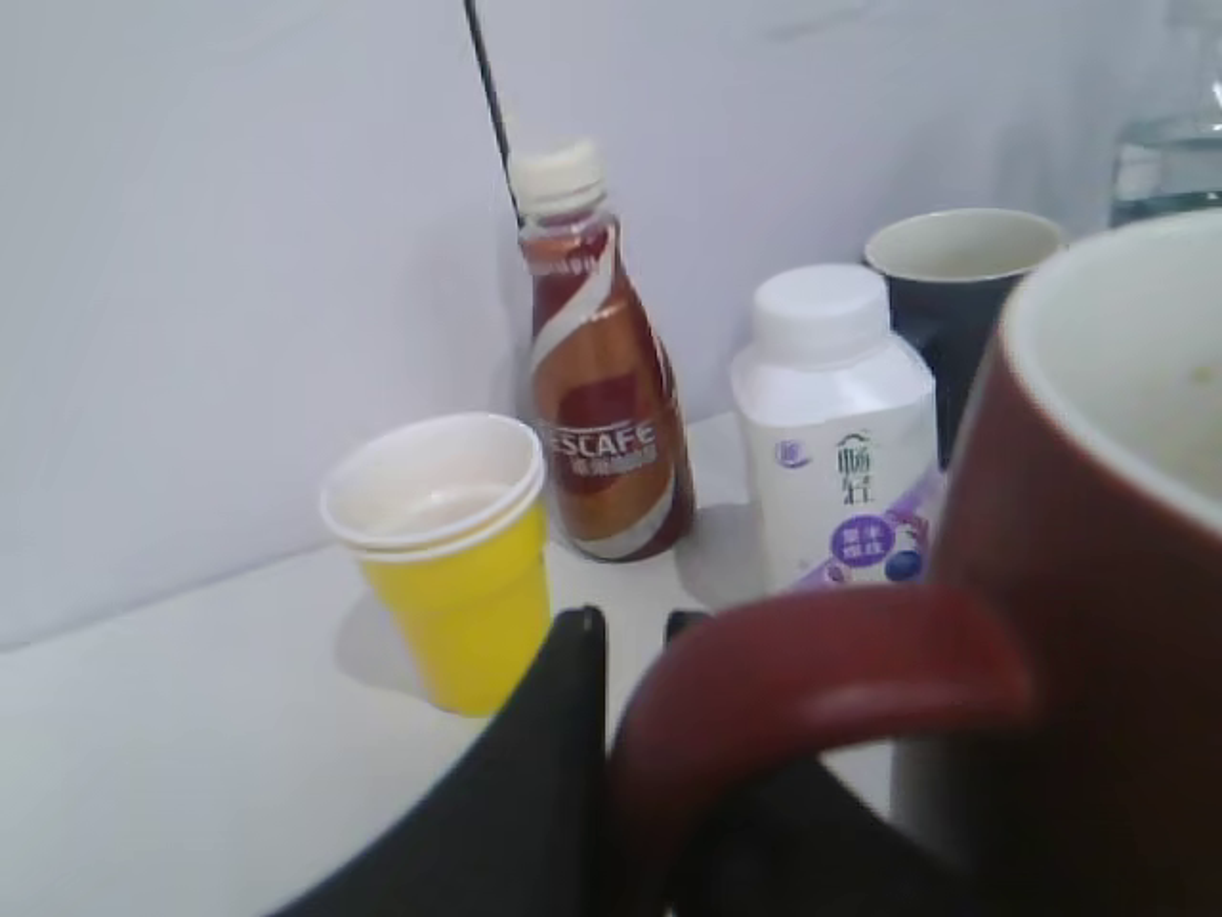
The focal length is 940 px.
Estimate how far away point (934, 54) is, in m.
0.427
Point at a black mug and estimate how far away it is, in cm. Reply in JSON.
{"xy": [948, 314], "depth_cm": 35.5}
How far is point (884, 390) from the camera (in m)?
0.270
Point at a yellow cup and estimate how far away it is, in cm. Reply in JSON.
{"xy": [434, 507], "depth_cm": 33.0}
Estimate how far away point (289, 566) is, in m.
0.414
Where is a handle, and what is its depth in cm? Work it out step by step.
Pixel: (766, 715)
Edge pixels: (609, 807), (988, 609)
Span in the image = √((988 - 609)² + (807 - 609)²) = 428 px
Physical span ≈ 3.4 cm
Distance = focal length · physical span / span in the image = 940 · 3.4 / 428 = 7.5 cm
